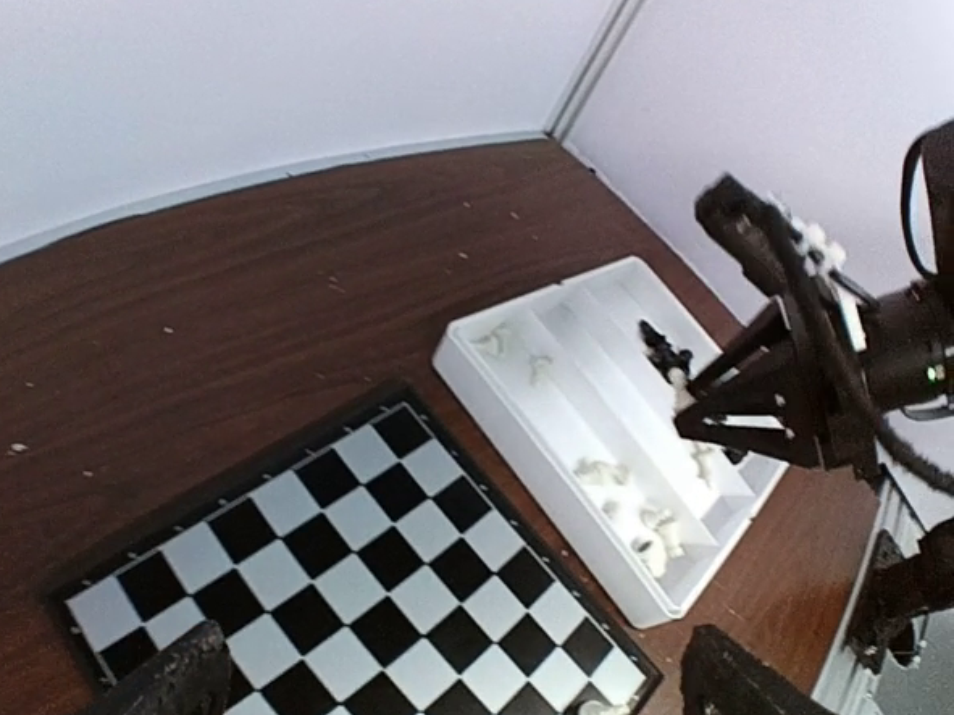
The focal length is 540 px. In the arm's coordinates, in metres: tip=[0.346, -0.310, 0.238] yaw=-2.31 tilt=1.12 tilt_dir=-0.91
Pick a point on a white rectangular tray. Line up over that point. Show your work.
White rectangular tray: pixel (601, 404)
Going straight down, the gripper lands at: (327, 707)
Offset right in the image ≈ 0.188 m
Offset up in the image ≈ 0.234 m
Image right, in the arm's axes = (cos(yaw), sin(yaw)) = (cos(-2.31), sin(-2.31)) = (-0.674, -0.739)
Image up, in the arm's axes = (-sin(yaw), cos(yaw)) = (0.739, -0.674)
Move = offset right × image right + offset up × image up = 0.188 × (-0.674, -0.739) + 0.234 × (0.739, -0.674) = (0.046, -0.297) m
New position = tip + move = (0.346, -0.310) + (0.046, -0.297) = (0.392, -0.607) m
Length of the move = √(0.046² + (-0.297)²) = 0.301 m
Lined up before moving (within 0.02 m)? 0.301 ≥ 0.02, so no
